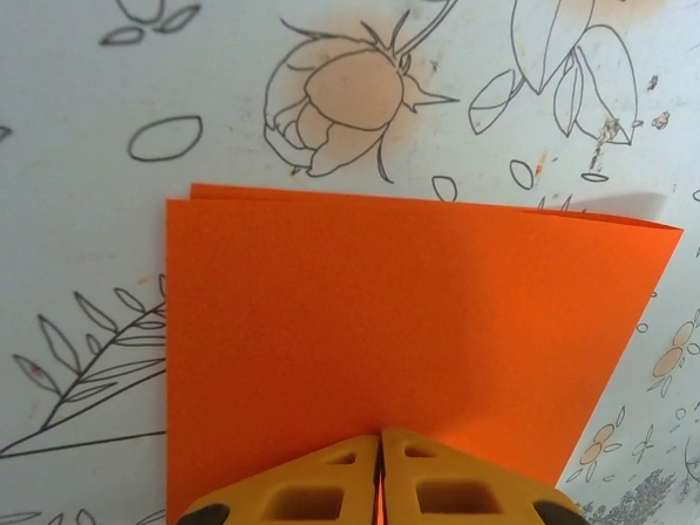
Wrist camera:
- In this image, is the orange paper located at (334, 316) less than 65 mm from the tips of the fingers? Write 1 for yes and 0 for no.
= 1
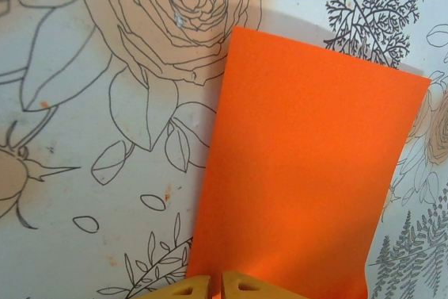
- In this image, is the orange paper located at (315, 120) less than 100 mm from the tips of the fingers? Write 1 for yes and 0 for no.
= 1
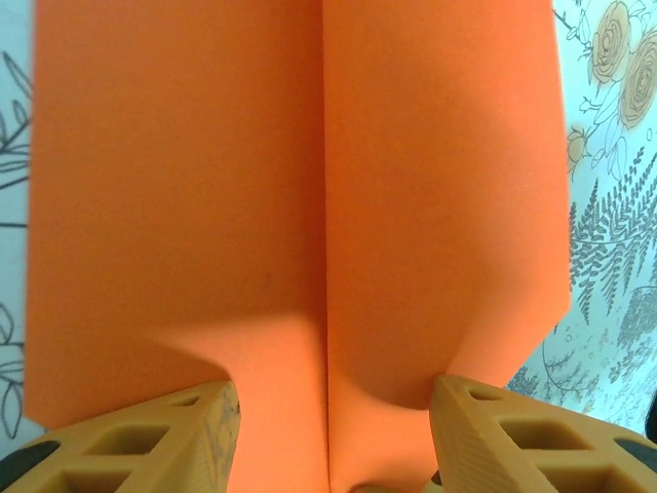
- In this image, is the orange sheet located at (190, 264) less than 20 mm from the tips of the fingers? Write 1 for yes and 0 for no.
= 0
